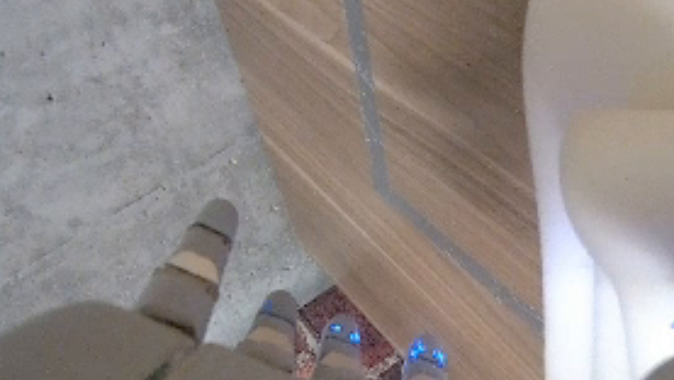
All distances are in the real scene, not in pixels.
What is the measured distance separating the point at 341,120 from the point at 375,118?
0.05m

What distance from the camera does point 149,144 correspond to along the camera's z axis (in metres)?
0.54

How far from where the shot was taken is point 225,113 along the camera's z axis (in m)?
0.57

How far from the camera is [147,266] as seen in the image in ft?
2.00

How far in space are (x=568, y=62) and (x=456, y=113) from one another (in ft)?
0.38

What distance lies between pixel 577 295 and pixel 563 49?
3.79 inches

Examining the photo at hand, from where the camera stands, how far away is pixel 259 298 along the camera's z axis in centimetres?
73.9

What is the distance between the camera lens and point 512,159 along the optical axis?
250 mm

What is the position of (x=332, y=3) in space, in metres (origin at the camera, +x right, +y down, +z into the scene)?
(0.000, -0.097, 0.328)

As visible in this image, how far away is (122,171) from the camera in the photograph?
1.782 ft

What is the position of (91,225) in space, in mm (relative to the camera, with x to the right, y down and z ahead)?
(-229, 35, 549)

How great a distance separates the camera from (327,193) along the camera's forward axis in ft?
1.69

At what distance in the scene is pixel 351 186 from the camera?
44.7 cm

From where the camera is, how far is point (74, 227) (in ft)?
1.77

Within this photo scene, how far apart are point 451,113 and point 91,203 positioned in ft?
1.29

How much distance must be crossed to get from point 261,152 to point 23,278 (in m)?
0.25

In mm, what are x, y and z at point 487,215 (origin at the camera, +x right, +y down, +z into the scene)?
(84, 13, 290)

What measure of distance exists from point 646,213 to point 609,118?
0.085 ft
